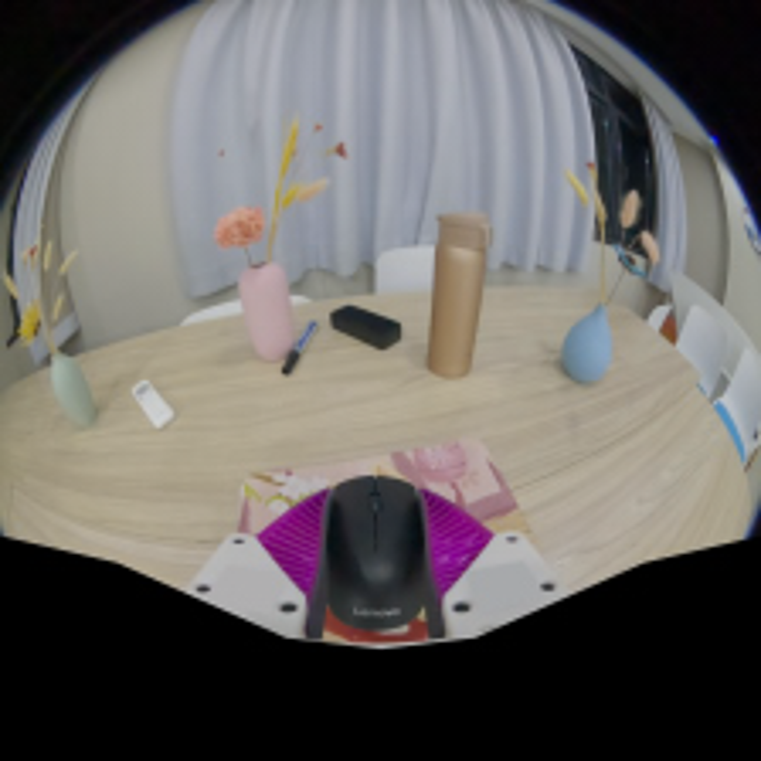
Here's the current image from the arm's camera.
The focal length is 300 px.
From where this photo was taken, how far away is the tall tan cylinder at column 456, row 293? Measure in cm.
32.6 cm.
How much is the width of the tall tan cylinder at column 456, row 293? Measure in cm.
5.7 cm.
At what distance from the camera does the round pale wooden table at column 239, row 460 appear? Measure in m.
0.289 m.
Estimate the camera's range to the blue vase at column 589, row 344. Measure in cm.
34.1 cm.
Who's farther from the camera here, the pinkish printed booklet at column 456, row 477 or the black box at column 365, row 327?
The black box.
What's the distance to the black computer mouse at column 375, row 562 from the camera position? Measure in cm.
10.2 cm.
